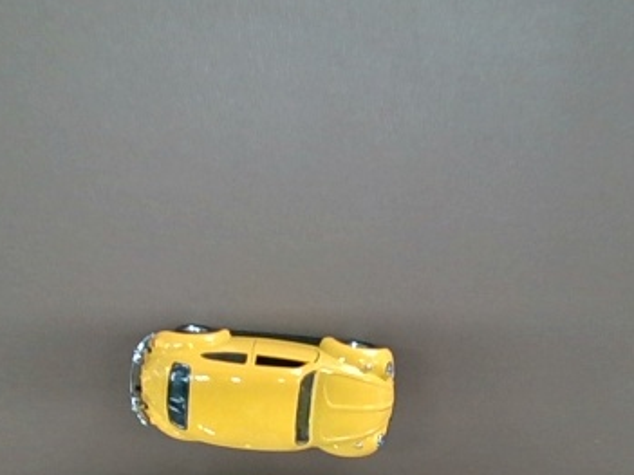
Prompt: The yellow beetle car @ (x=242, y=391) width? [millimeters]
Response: approx. 48 mm

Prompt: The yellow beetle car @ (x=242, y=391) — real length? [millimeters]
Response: approx. 110 mm

